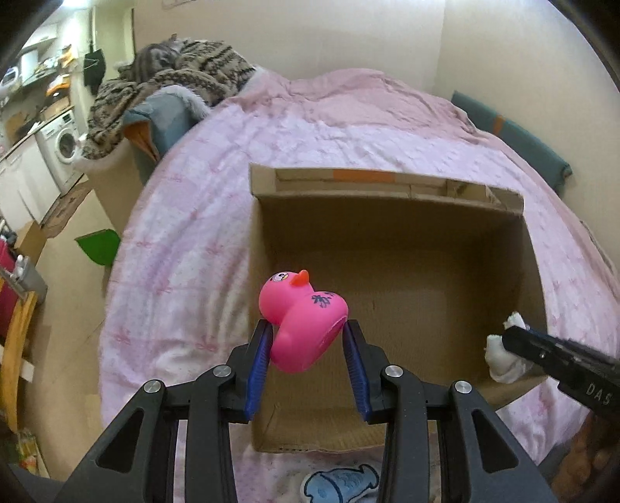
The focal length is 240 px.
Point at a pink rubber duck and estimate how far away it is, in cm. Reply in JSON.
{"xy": [310, 318], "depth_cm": 9.5}
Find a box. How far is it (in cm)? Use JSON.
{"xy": [431, 260], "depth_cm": 26.8}
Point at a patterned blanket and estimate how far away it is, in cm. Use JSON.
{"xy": [209, 69], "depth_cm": 52.1}
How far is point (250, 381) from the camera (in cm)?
7.4
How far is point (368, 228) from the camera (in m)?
0.22
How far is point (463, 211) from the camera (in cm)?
18.6
